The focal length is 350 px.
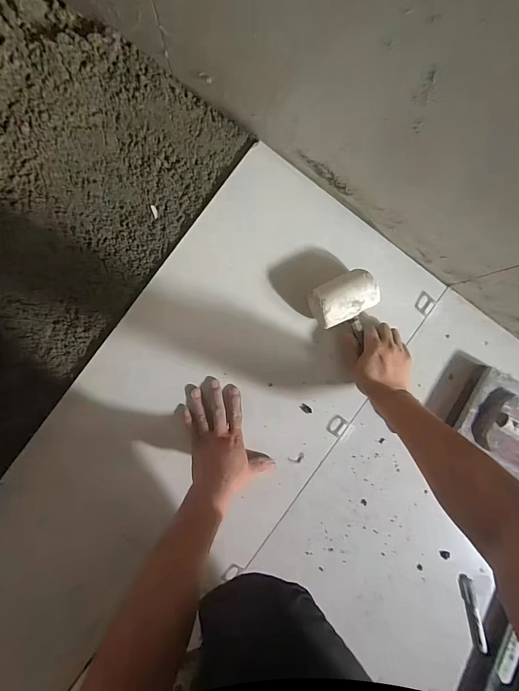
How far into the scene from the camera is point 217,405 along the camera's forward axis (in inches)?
22.59

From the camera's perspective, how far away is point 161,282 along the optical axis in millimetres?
594

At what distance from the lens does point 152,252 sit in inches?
23.48

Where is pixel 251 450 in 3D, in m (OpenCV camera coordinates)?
(-0.014, 0.178, 0.594)

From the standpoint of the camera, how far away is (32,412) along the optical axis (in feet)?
1.902

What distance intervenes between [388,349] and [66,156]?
0.619 meters

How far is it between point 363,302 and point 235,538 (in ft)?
1.473

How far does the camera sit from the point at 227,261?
1.978 ft

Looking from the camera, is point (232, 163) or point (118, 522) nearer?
point (232, 163)

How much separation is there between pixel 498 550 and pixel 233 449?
0.340 meters

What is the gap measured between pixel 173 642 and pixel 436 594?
504 millimetres

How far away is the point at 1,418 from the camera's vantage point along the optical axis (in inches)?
23.15

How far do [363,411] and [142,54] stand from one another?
71.4 centimetres

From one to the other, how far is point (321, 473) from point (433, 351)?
29.1 cm

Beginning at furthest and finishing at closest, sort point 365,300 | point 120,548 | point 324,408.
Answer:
point 120,548, point 324,408, point 365,300

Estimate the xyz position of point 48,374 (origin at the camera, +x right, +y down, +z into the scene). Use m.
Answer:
(-0.350, 0.049, 0.583)

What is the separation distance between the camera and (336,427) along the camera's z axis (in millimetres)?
609

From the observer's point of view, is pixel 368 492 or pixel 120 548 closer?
pixel 368 492

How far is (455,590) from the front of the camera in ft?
2.045

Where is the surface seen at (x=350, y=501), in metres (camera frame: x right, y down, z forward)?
(0.157, 0.271, 0.611)

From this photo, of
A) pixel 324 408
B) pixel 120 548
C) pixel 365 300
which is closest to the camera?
pixel 365 300

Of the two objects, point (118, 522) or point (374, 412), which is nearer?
point (374, 412)

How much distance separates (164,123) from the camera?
0.599 meters
